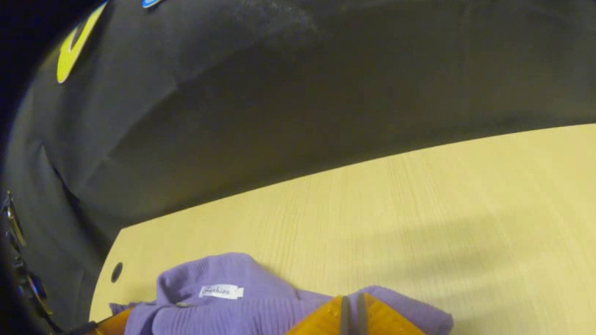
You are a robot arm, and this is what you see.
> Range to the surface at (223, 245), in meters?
0.247 m
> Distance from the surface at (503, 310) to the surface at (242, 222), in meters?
0.269 m
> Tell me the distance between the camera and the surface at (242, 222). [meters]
0.265 m
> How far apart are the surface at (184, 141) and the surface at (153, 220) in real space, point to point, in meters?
0.255 m
